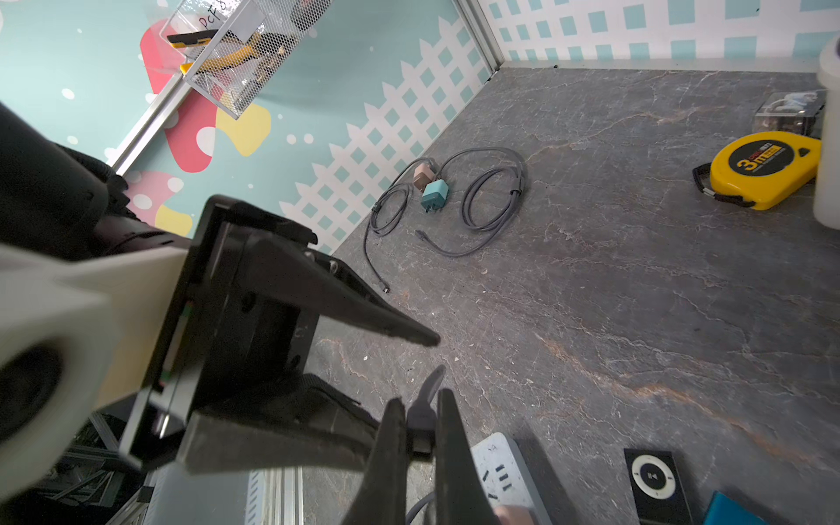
[request] How far into the scene is the yellow tape measure, counting from the camera?
[A] 23.4cm
[B] 40.5cm
[reply] A
[request] Along the direction of approach, how far does the power strip lie ahead of the tips?
[A] 4.2cm
[B] 7.5cm
[reply] B
[request] What vertical offset, in the gripper frame, lies between the power strip and the gripper's approach axis?
[A] down 16.9cm
[B] up 16.9cm
[reply] A
[request] how far left or right do the fingers have to go to be in line with the power strip
[A] left 7.3cm
[B] right 7.3cm
[reply] B
[request] Which direction and how far sideways to align the fingertips with the yellow tape measure?
[A] right 26.5cm
[B] left 26.5cm
[reply] A
[request] I'm the arm. In my wrist camera, how far is the yellow tape measure above or below where I'm pointing?
[A] up 2.8cm
[B] down 2.8cm
[reply] A
